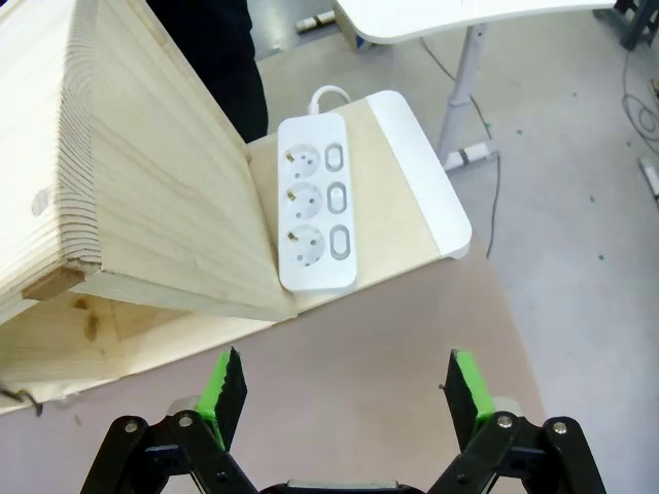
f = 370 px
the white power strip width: 7.2 centimetres
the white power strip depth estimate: 34.4 centimetres
